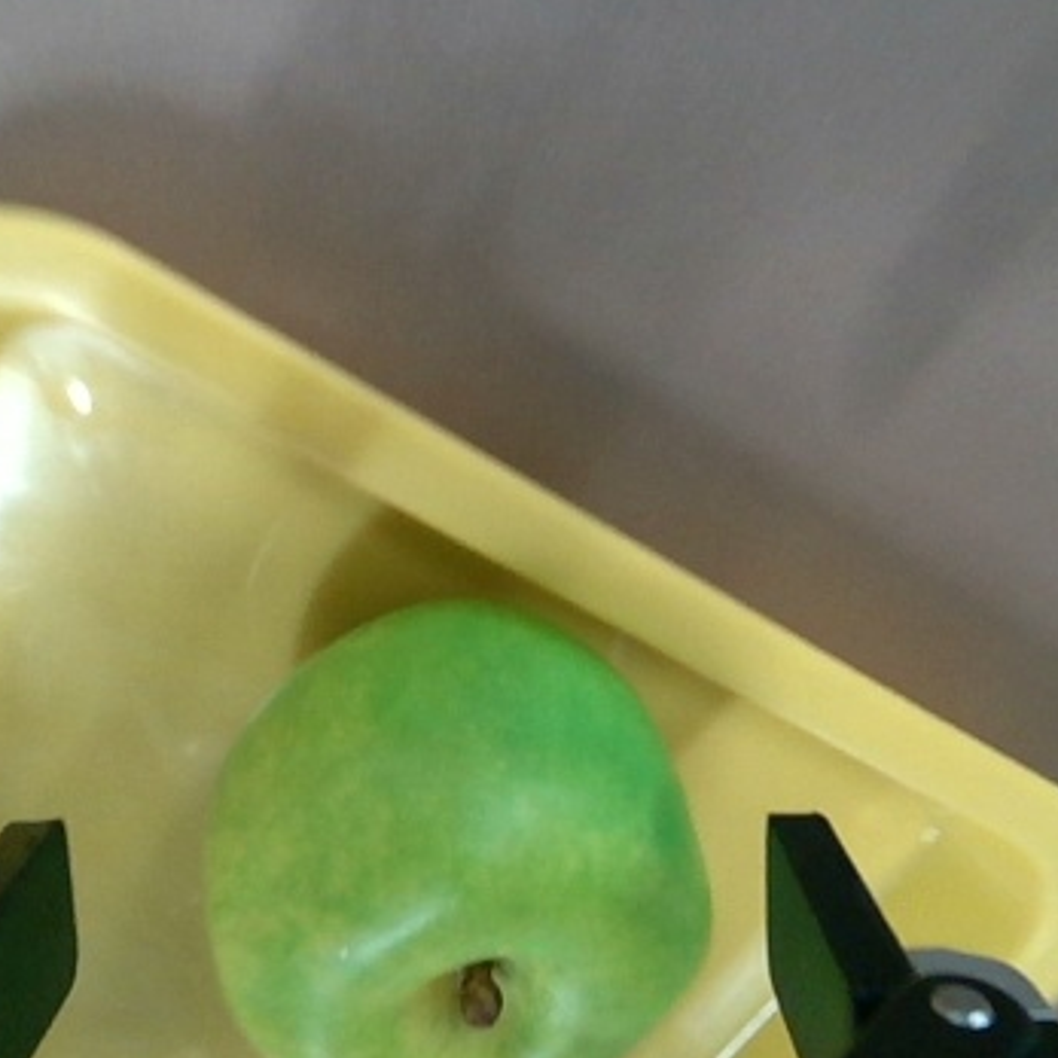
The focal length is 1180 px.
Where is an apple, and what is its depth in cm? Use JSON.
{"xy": [461, 864], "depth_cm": 16.4}
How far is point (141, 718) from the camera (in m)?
0.225
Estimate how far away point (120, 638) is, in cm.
21.7
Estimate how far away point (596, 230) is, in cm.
20.3
